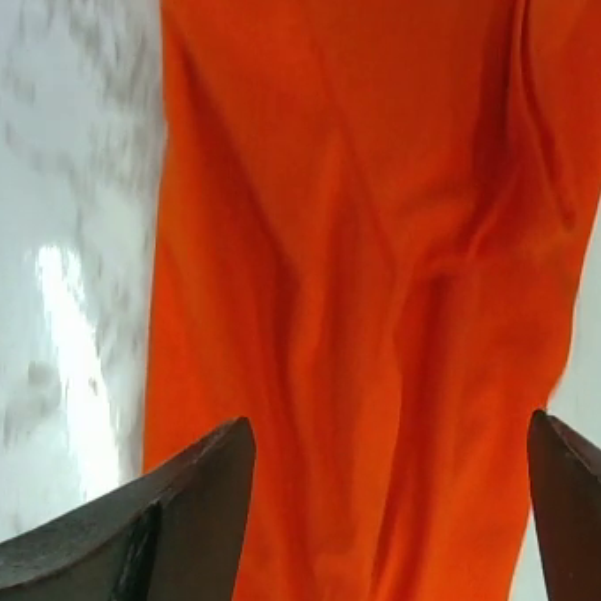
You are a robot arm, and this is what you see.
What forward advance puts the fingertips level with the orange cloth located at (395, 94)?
146 mm
